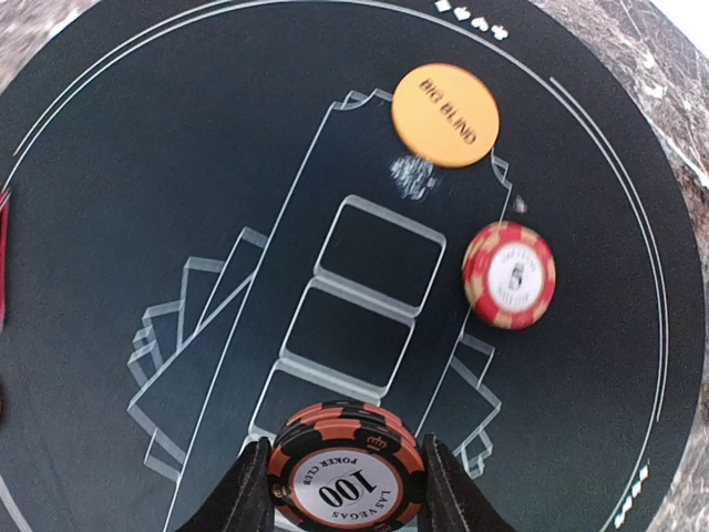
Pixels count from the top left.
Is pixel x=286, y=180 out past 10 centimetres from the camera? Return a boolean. True
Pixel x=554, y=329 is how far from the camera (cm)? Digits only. 15.5
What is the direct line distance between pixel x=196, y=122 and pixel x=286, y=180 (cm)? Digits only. 4.9
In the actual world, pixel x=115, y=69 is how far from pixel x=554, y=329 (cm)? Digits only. 24.3
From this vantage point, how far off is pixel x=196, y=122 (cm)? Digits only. 14.7
